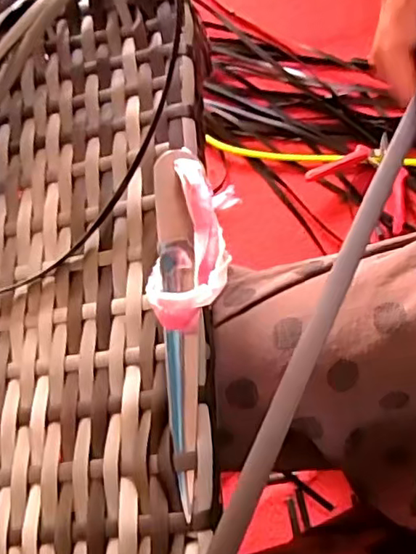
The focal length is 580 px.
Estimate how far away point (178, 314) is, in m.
0.277
